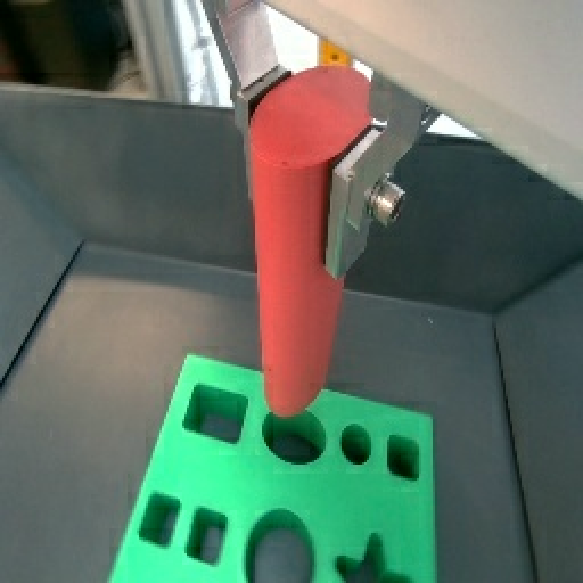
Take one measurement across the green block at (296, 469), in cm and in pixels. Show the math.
Physical size ≈ 23.2 cm
Edge pixels: (149, 469), (431, 469)
Size in the image = 431 - 149 = 282 px
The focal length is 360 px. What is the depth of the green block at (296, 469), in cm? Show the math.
Depth = focal length × physical size / size in the image = 360 × 23.2 / 282 = 29.6 cm
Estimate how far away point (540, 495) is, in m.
0.308
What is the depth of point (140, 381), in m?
0.384
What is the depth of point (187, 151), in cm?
37.8
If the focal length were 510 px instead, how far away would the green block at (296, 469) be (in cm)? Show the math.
Depth = focal length × physical size / size in the image = 510 × 23.2 / 282 = 42.0 cm
